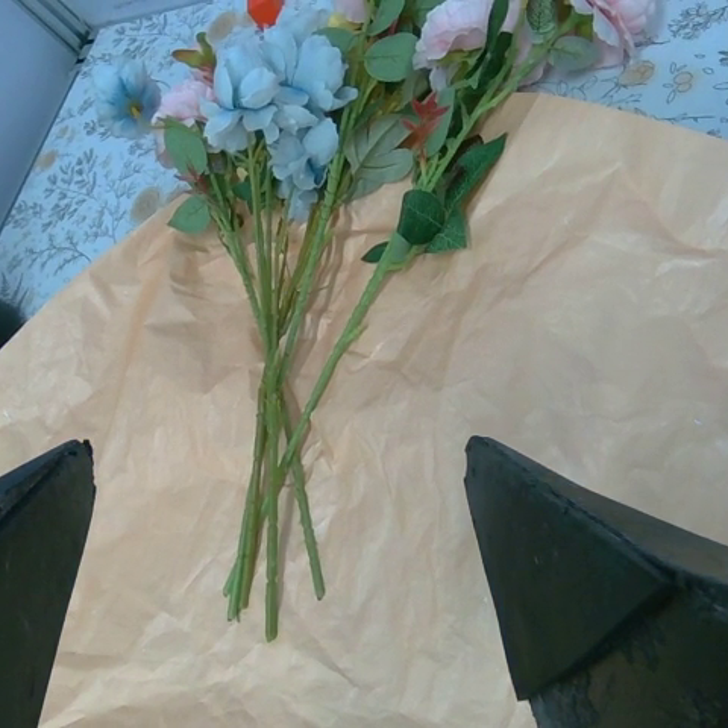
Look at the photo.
Q1. Measure how far the paper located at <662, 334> is from the gripper's fingertips.
A1. 22.6 cm away.

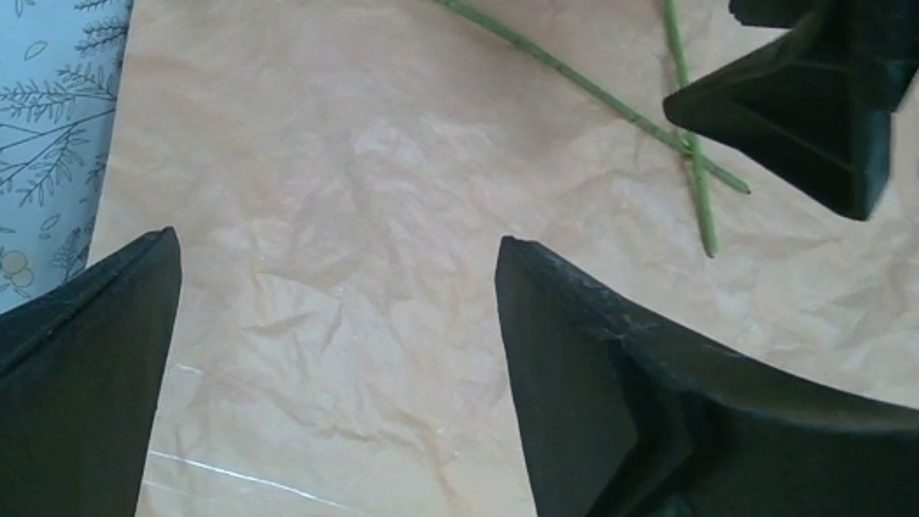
Q2. Measure how far the paper located at <347, 141> is from the gripper's fingertips.
A2. 19.7 cm away.

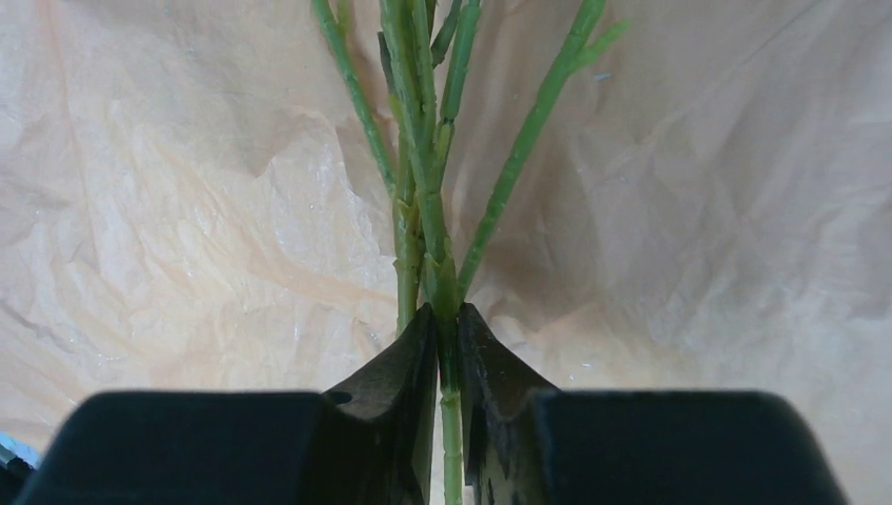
Q3. Measure how far the paper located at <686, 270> is from the gripper's fingertips.
A3. 7.2 cm away.

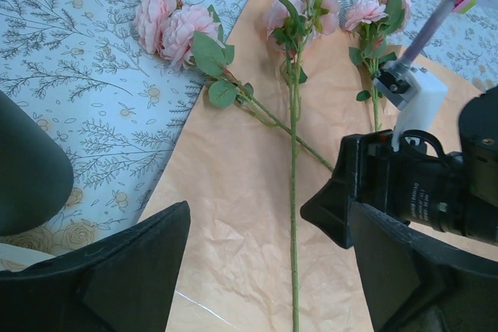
Q4. Measure how far the black vase is from the gripper's fingertips.
A4. 18.4 cm away.

